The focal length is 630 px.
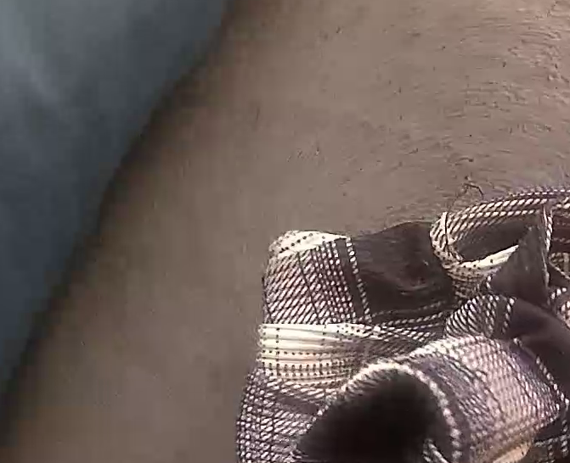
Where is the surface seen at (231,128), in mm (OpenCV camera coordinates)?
(-18, -35, 211)

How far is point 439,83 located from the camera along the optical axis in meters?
0.174

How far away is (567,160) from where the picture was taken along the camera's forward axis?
0.494ft

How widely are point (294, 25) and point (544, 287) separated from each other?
0.133 meters

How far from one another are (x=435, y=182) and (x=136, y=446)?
0.427 feet

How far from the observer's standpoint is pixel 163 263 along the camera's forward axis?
213mm

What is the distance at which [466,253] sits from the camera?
0.428ft

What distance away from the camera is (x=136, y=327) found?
213 millimetres

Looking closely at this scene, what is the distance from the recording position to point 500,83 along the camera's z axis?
0.540 ft

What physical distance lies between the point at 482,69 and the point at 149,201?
12.3cm

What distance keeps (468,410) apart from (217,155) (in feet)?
0.457

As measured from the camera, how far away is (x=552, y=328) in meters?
0.112

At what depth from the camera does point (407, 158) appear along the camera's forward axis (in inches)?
6.90

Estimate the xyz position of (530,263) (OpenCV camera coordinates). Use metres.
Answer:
(0.048, 0.005, 0.118)

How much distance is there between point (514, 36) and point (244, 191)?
9.6cm

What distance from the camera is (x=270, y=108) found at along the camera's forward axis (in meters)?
0.204

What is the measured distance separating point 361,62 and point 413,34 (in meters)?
0.018

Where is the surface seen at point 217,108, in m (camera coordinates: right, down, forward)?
(-0.023, -0.043, 0.218)
